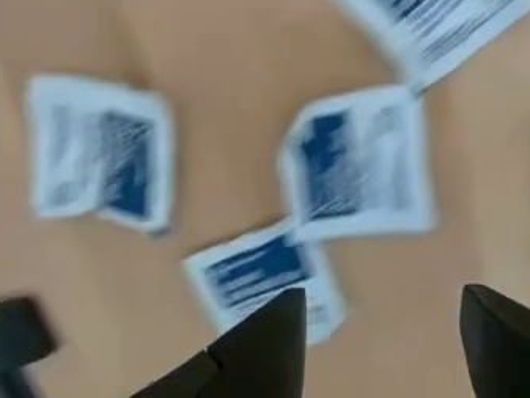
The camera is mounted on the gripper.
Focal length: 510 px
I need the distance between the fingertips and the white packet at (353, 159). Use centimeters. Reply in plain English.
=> Approximately 7.0 cm.
